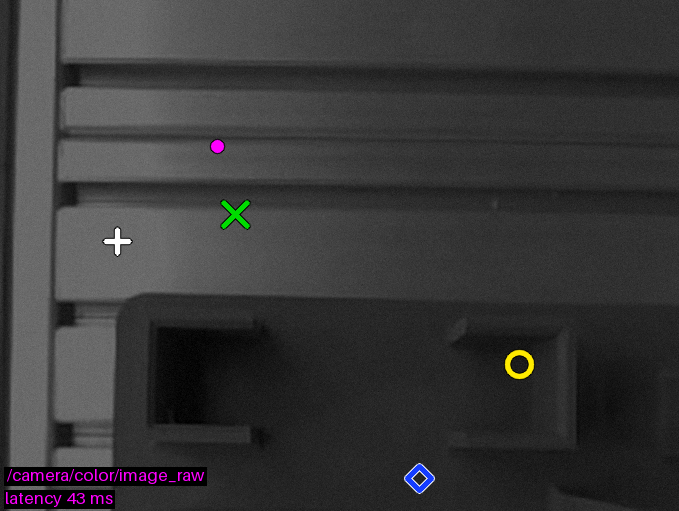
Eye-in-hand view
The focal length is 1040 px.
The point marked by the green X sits 13.8 inches from the camera.
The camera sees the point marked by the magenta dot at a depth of 14.0 inches.
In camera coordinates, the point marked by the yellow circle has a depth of 13.2 inches.
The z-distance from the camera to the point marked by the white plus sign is 13.7 inches.
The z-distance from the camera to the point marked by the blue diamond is 13.0 inches.
